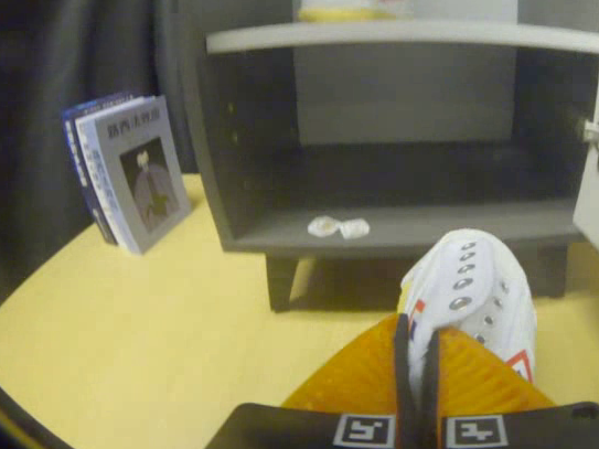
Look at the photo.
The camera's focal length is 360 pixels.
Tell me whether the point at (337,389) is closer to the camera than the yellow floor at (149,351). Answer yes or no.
Yes.
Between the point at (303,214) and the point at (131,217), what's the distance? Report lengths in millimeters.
339 millimeters.
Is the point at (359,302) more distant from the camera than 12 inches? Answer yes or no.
Yes.
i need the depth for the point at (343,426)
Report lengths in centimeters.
7.6 centimeters.
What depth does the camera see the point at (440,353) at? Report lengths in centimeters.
11.5 centimeters.
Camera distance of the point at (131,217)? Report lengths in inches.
21.6 inches.
